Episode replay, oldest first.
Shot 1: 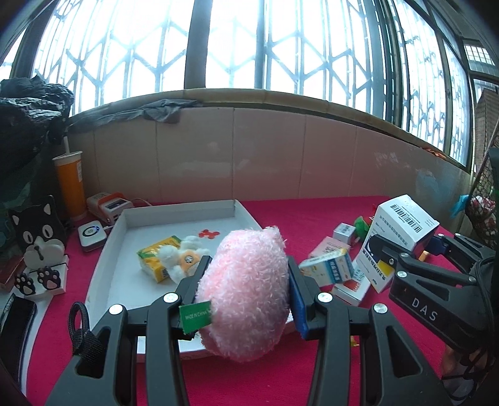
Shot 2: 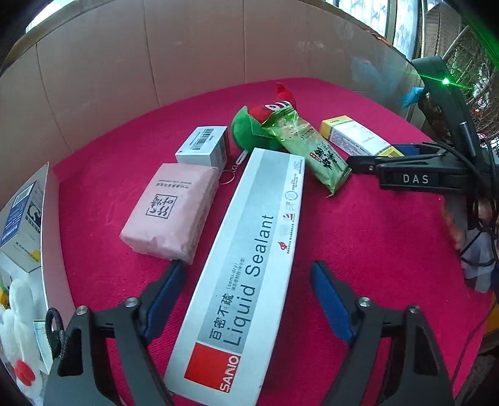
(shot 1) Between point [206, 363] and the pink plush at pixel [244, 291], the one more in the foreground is the pink plush at pixel [244, 291].
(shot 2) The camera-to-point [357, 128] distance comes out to 199 mm.
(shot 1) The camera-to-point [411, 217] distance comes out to 119 mm.
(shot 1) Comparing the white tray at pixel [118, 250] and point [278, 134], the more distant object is point [278, 134].
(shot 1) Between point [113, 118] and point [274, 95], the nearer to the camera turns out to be point [113, 118].
